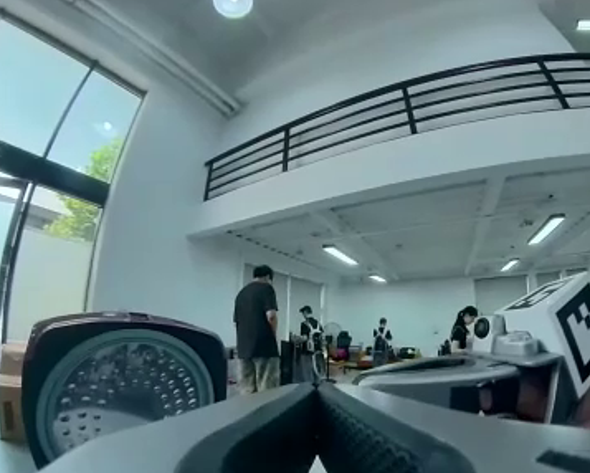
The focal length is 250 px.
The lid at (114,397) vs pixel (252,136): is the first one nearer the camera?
yes
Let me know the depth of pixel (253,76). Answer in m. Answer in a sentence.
Pixel (253,76) has a depth from the camera of 4.083 m.
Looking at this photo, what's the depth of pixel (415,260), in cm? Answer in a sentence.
Pixel (415,260) is at a depth of 497.2 cm.
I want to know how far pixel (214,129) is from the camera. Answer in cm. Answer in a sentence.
Pixel (214,129) sits 431.4 cm from the camera.
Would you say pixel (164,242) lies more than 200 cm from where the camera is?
yes
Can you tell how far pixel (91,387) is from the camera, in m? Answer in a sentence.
The camera is separated from pixel (91,387) by 0.209 m.
